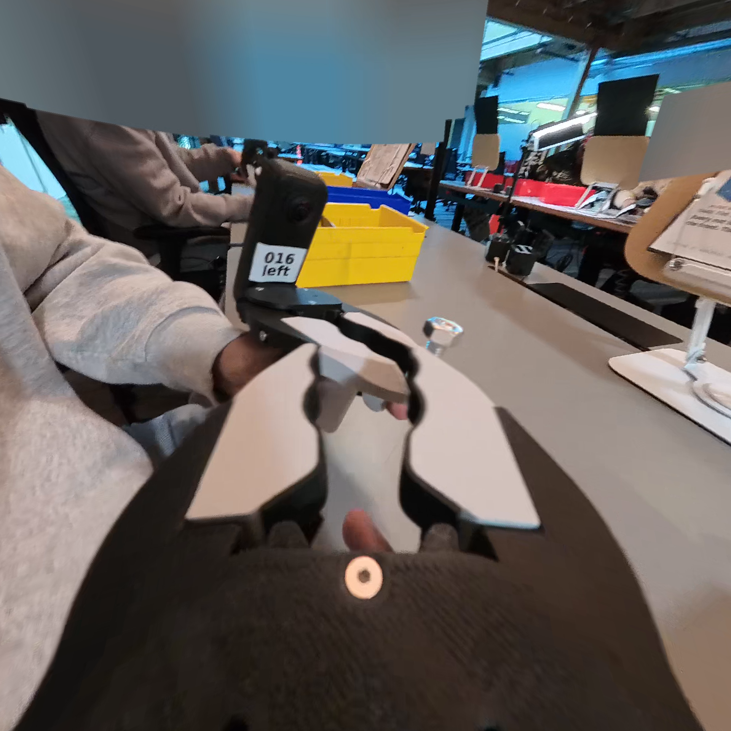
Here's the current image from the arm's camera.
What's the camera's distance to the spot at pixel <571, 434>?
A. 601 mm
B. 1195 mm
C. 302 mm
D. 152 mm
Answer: C. 302 mm
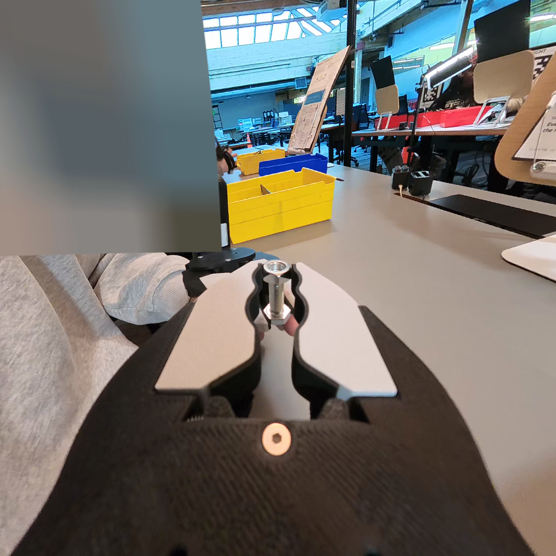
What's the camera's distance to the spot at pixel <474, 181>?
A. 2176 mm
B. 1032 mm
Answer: A. 2176 mm
